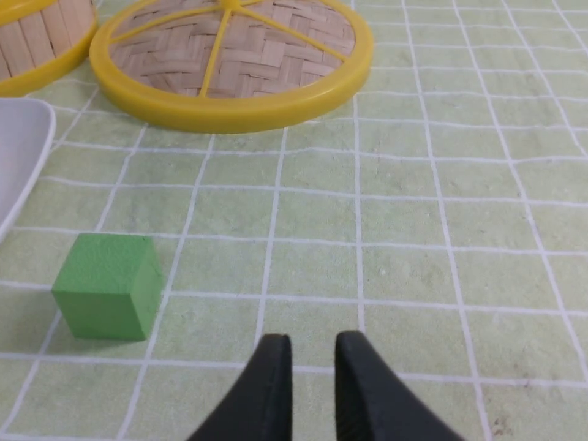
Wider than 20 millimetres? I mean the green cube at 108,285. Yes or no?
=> yes
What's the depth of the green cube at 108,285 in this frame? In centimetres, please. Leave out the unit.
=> 23.8
